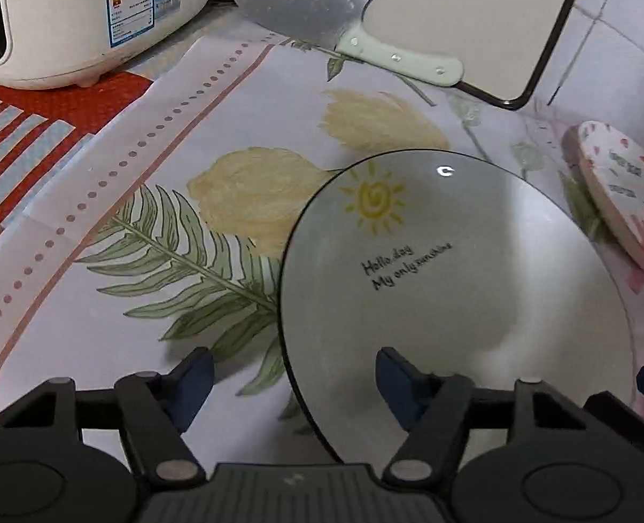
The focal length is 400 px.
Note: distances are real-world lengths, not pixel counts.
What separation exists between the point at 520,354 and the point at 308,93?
0.752 feet

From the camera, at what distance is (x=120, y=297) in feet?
0.573

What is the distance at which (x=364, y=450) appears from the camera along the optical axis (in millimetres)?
146

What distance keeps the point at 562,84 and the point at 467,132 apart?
0.570ft

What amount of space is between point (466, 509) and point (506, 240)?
0.697 ft

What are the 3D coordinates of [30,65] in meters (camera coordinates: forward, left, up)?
(0.202, 0.204, 0.141)

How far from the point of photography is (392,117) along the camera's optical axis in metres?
0.286

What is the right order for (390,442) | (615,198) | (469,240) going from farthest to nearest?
(615,198) > (469,240) > (390,442)

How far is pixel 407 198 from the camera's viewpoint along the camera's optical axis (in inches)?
8.68

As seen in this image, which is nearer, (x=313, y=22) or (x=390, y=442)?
(x=390, y=442)

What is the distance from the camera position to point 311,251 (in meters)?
0.183

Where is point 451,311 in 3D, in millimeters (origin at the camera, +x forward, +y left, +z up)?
(205, -69, -26)

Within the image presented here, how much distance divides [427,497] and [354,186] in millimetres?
166

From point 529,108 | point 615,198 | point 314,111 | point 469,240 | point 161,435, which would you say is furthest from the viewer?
point 529,108

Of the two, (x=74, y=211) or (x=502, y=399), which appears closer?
(x=502, y=399)

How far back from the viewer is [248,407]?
160 millimetres

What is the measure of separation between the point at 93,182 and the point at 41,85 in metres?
0.114

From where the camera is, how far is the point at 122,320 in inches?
6.64

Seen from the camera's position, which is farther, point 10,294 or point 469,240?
point 469,240

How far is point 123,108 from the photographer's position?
0.805ft

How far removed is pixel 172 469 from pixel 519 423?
0.069m

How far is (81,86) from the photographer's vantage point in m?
0.252

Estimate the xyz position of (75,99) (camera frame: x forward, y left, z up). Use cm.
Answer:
(24.6, 18.6, 12.6)
